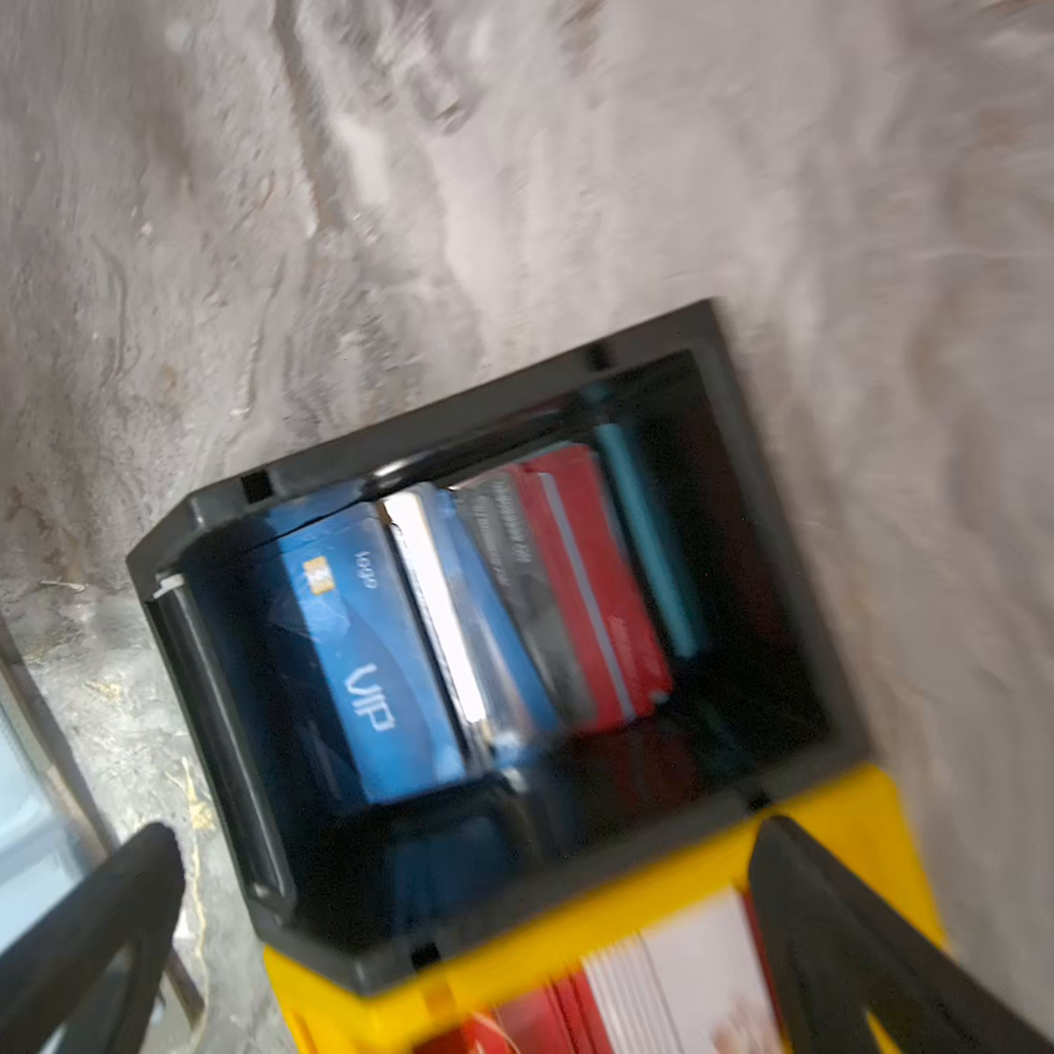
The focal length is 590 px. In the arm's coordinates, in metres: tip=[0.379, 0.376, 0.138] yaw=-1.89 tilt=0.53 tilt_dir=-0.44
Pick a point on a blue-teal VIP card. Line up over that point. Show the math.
Blue-teal VIP card: at (364, 657)
Where the gripper would land: (436, 694)
Error right in the picture ≈ -0.026 m
Error up in the picture ≈ 0.011 m
Picture right, in the arm's axes = (cos(yaw), sin(yaw)) = (cos(-1.89), sin(-1.89)) = (-0.314, -0.949)
Picture up, in the arm's axes = (-sin(yaw), cos(yaw)) = (0.949, -0.314)
Move = error right * picture right + error up * picture up = -0.026 * (-0.314, -0.949) + 0.011 * (0.949, -0.314) = (0.019, 0.021) m
Goal = tip + move = (0.379, 0.376) + (0.019, 0.021) = (0.398, 0.397) m
Distance to move = sqrt(0.019^2 + 0.021^2) = 0.028 m
Already lined up (within 0.02 m)? 0.028 >= 0.02, so no
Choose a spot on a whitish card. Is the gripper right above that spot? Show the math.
Whitish card: at (434, 595)
Where the gripper would land: (436, 694)
Error right in the picture ≈ -0.001 m
Error up in the picture ≈ 0.031 m
Picture right, in the arm's axes = (cos(yaw), sin(yaw)) = (cos(-1.89), sin(-1.89)) = (-0.314, -0.949)
Picture up, in the arm's axes = (-sin(yaw), cos(yaw)) = (0.949, -0.314)
Move = error right * picture right + error up * picture up = -0.001 * (-0.314, -0.949) + 0.031 * (0.949, -0.314) = (0.030, -0.009) m
Goal = tip + move = (0.379, 0.376) + (0.030, -0.009) = (0.409, 0.367) m
Distance to move = sqrt(0.030^2 + (-0.009)^2) = 0.031 m
Lined up (within 0.02 m)? 0.031 >= 0.02, so no
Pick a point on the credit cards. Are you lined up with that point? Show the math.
Credit cards: at (480, 622)
Where the gripper would land: (436, 694)
Error right in the picture ≈ 0.015 m
Error up in the picture ≈ 0.023 m
Picture right, in the arm's axes = (cos(yaw), sin(yaw)) = (cos(-1.89), sin(-1.89)) = (-0.314, -0.949)
Picture up, in the arm's axes = (-sin(yaw), cos(yaw)) = (0.949, -0.314)
Move = error right * picture right + error up * picture up = 0.015 * (-0.314, -0.949) + 0.023 * (0.949, -0.314) = (0.017, -0.021) m
Goal = tip + move = (0.379, 0.376) + (0.017, -0.021) = (0.396, 0.355) m
Distance to move = sqrt(0.017^2 + (-0.021)^2) = 0.027 m
Lined up (within 0.02 m)? 0.027 >= 0.02, so no
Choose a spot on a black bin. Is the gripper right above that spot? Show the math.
Black bin: at (207, 692)
Where the gripper would land: (436, 694)
Error right in the picture ≈ -0.070 m
Error up in the picture ≈ 0.005 m
Picture right, in the arm's axes = (cos(yaw), sin(yaw)) = (cos(-1.89), sin(-1.89)) = (-0.314, -0.949)
Picture up, in the arm's axes = (-sin(yaw), cos(yaw)) = (0.949, -0.314)
Move = error right * picture right + error up * picture up = -0.070 * (-0.314, -0.949) + 0.005 * (0.949, -0.314) = (0.027, 0.065) m
Goal = tip + move = (0.379, 0.376) + (0.027, 0.065) = (0.406, 0.441) m
Distance to move = sqrt(0.027^2 + 0.065^2) = 0.070 m
Lined up (within 0.02 m)? 0.070 >= 0.02, so no
